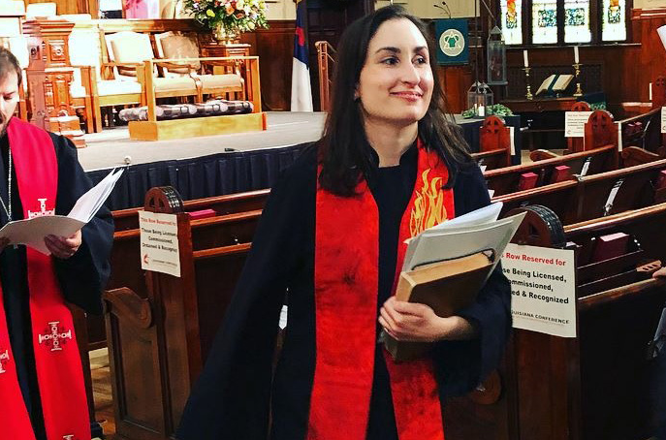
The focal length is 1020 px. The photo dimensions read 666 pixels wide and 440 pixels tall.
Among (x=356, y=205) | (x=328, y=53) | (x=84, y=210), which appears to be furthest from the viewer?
(x=328, y=53)

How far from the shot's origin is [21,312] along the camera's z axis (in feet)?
10.0

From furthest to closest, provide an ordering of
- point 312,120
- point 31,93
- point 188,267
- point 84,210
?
point 312,120, point 31,93, point 188,267, point 84,210

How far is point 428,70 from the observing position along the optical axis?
1.94 meters

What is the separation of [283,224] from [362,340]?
260mm

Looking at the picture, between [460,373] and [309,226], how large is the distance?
0.39 m

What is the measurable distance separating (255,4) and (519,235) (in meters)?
9.10

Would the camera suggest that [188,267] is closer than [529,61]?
Yes

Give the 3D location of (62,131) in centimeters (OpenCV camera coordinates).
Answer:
(-202, -67, 774)

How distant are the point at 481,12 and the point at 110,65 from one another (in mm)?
5776

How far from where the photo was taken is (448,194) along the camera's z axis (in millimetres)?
1949

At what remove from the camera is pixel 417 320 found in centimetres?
172

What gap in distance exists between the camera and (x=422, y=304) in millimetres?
1709

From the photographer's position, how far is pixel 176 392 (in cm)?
378

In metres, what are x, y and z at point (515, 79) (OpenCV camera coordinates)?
(2.45, -1.89, 13.52)

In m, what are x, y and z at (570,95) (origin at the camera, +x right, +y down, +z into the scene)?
(3.01, -1.58, 12.71)

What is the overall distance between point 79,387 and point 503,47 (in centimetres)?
892

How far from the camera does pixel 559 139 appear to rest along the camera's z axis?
12701mm

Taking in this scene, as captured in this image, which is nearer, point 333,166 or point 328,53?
point 333,166

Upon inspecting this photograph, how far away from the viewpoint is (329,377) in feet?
6.13

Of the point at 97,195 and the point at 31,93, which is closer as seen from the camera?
the point at 97,195

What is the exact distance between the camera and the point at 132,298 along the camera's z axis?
3.85 meters

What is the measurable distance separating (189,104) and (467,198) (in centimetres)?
717
